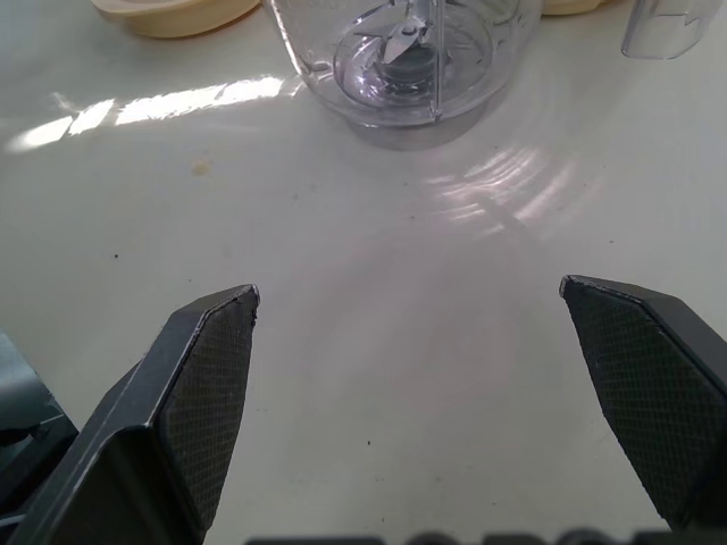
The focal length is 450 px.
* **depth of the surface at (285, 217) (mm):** 201
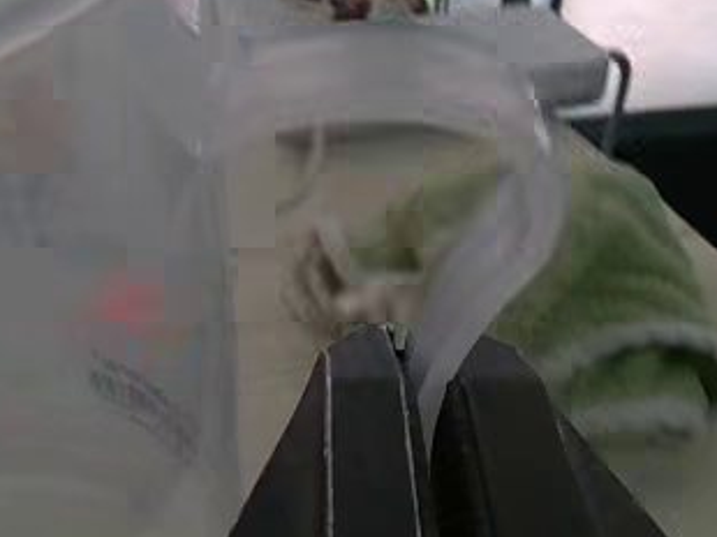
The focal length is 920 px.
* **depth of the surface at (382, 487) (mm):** 66
